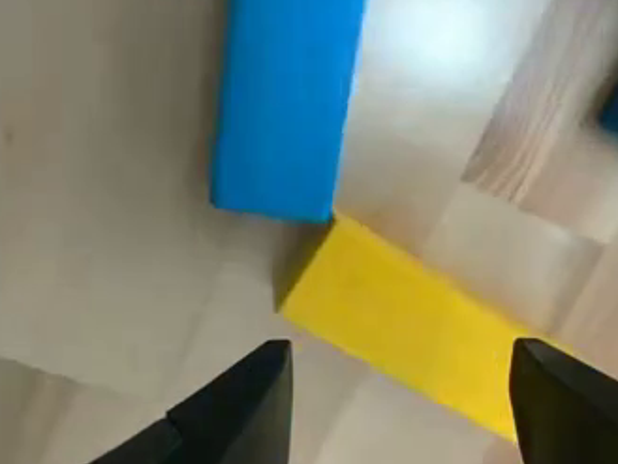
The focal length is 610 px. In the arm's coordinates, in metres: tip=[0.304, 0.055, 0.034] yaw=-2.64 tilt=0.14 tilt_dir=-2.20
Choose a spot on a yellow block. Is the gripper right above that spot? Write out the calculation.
Yellow block: pixel (397, 324)
Going straight down, the gripper lands at: (375, 313)
Error right in the image ≈ 0.005 m
Error up in the image ≈ -0.004 m
Image right, in the arm's axes = (cos(yaw), sin(yaw)) = (cos(-2.64), sin(-2.64)) = (-0.877, -0.481)
Image up, in the arm's axes = (-sin(yaw), cos(yaw)) = (0.481, -0.877)
Move = error right × image right + error up × image up = 0.005 × (-0.877, -0.481) + (-0.004) × (0.481, -0.877) = (-0.006, 0.001) m
New position = tip + move = (0.304, 0.055) + (-0.006, 0.001) = (0.298, 0.056) m
Distance to move = √((-0.006)² + 0.001²) = 0.006 m
Lined up (within 0.02 m)? 0.006 < 0.02, so yes
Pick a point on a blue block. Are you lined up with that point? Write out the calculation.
Blue block: pixel (290, 62)
Going straight down, the gripper lands at: (375, 313)
Error right in the image ≈ -0.019 m
Error up in the image ≈ 0.051 m
Image right, in the arm's axes = (cos(yaw), sin(yaw)) = (cos(-2.64), sin(-2.64)) = (-0.877, -0.481)
Image up, in the arm's axes = (-sin(yaw), cos(yaw)) = (0.481, -0.877)
Move = error right × image right + error up × image up = -0.019 × (-0.877, -0.481) + 0.051 × (0.481, -0.877) = (0.041, -0.036) m
New position = tip + move = (0.304, 0.055) + (0.041, -0.036) = (0.345, 0.019) m
Distance to move = √(0.041² + (-0.036)²) = 0.055 m
Lined up (within 0.02 m)? 0.055 ≥ 0.02, so no
